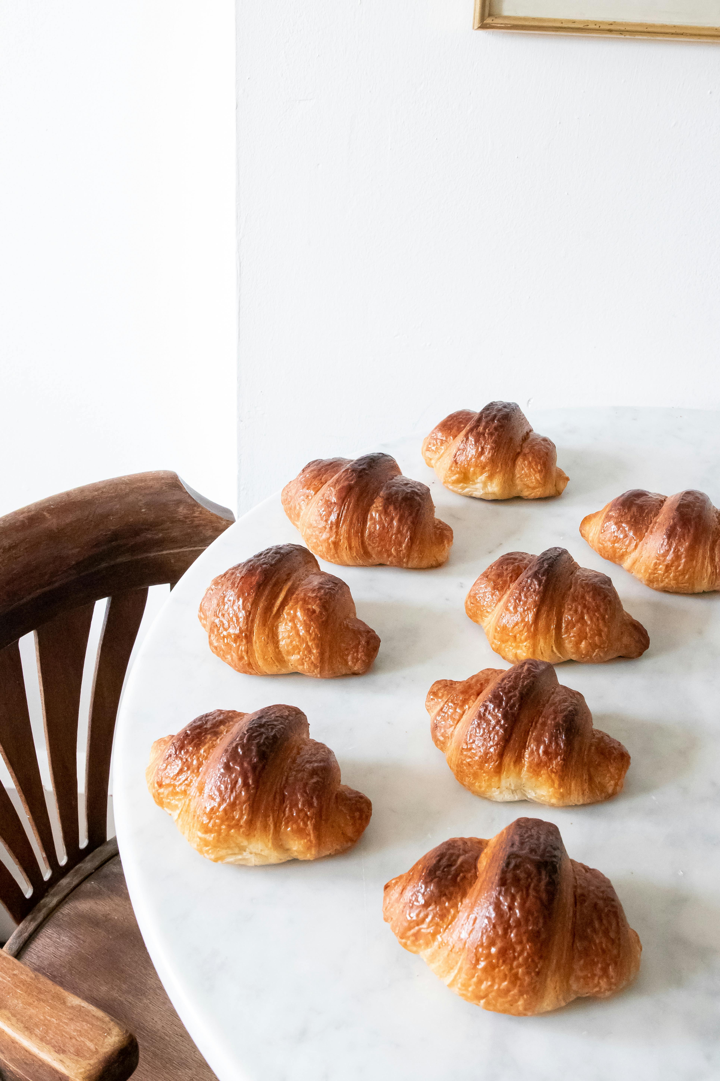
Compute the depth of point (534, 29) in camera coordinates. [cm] 109.1
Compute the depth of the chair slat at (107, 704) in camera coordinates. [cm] 108.6
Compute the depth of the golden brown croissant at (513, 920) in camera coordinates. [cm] 60.7
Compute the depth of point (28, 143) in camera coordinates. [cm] 131.0
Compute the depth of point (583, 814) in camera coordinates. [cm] 71.3
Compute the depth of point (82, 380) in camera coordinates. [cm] 148.4
